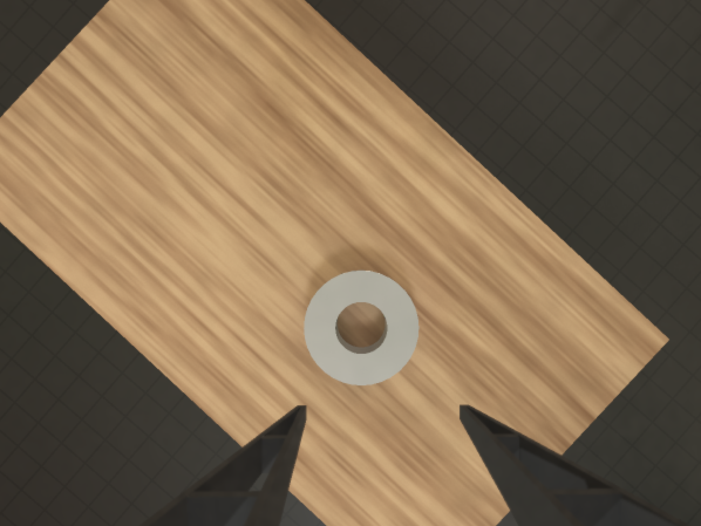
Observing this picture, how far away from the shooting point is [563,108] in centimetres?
25.2

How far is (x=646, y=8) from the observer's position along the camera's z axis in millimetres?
251

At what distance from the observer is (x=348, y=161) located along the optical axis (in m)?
0.254

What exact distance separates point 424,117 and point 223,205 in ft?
0.480

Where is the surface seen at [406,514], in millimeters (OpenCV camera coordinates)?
(37, 167, 252)

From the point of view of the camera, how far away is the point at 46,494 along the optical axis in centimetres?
25.8

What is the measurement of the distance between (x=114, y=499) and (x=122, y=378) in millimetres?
81

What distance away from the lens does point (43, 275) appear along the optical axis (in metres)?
0.259

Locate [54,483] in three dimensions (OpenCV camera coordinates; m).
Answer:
(-0.197, 0.147, 0.258)

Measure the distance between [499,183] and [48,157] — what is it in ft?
0.986

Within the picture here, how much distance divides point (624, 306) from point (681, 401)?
7.4cm

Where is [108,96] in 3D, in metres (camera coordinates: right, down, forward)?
(-0.161, -0.111, 0.258)

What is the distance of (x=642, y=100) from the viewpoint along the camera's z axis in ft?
0.822

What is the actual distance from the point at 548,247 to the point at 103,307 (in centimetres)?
29.8

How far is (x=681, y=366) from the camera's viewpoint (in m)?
0.249

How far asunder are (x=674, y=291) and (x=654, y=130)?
0.108 meters

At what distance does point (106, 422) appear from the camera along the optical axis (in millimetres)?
258

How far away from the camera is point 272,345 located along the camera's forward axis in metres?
0.255
